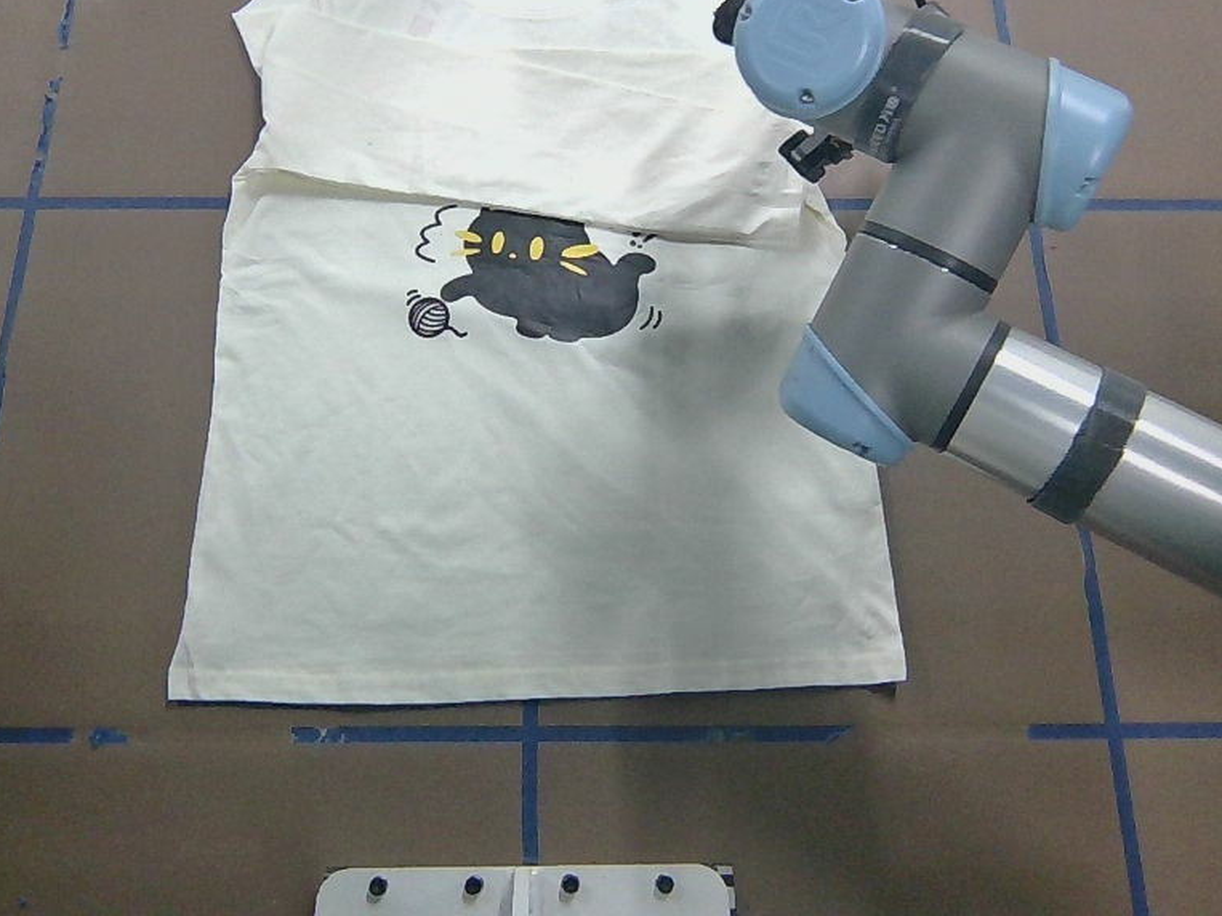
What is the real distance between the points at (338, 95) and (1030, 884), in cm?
76.6
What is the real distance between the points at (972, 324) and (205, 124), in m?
0.64
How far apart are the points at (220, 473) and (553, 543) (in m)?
0.25
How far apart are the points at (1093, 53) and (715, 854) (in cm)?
71.1
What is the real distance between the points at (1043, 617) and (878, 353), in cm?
34.6
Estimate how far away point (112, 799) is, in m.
0.74
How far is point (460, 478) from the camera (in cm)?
81.7
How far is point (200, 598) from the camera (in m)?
0.78
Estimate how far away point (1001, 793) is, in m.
0.75
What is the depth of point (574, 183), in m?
0.90
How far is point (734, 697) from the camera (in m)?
0.77
